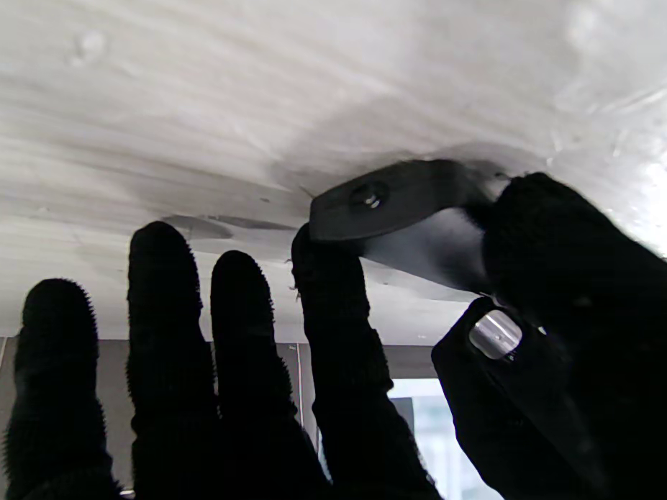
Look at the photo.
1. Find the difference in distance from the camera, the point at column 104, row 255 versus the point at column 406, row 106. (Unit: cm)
6.2 cm
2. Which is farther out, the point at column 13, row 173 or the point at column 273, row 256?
the point at column 273, row 256
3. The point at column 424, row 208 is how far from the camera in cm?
7.7 cm
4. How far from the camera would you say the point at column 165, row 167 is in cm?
7.9 cm
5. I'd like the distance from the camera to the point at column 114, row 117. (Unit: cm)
6.3 cm
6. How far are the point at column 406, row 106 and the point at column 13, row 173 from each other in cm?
8.1 cm
